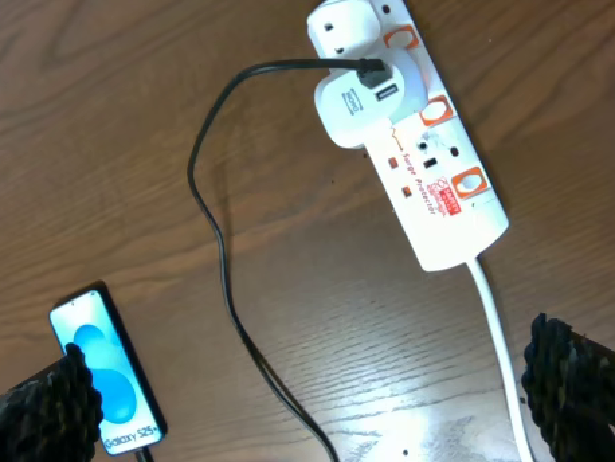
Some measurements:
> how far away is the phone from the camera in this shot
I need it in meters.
0.421 metres
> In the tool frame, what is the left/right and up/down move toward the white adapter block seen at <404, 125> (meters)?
right 0.073 metres / up 0.005 metres
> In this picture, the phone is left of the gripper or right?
left
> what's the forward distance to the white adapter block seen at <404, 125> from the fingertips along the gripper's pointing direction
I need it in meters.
0.226 metres
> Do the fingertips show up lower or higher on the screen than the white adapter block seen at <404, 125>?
lower
